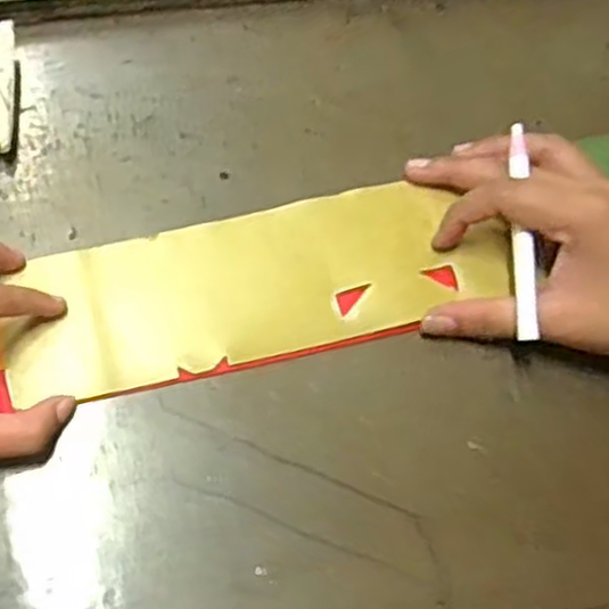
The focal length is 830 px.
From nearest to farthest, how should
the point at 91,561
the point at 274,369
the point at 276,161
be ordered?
the point at 91,561 → the point at 274,369 → the point at 276,161

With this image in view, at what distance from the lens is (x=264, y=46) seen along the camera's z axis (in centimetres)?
47.0

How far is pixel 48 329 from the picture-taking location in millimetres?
385

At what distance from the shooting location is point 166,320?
0.396 m

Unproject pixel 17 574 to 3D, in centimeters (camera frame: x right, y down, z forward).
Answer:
(-12.9, 12.1, 34.7)

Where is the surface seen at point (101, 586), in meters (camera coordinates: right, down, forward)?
(-0.091, 0.127, 0.353)

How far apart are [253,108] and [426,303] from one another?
138mm

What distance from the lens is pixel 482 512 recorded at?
1.302 feet

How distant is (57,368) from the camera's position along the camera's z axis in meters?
0.380

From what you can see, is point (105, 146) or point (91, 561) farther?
point (105, 146)

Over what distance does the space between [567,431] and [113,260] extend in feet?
0.766

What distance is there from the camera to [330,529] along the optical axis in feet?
1.228

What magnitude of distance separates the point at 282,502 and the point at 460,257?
0.153 m

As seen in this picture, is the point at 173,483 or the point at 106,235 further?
the point at 106,235

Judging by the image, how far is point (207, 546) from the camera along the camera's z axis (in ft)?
1.191

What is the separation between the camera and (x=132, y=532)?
14.26 inches

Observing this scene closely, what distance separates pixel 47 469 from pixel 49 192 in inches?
5.64

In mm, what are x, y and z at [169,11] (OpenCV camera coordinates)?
(-76, -158, 465)

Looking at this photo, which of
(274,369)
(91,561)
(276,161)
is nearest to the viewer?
(91,561)

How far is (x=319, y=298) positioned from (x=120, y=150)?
130mm

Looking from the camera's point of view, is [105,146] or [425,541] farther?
[105,146]

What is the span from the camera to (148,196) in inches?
16.73

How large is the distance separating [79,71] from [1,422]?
205 mm
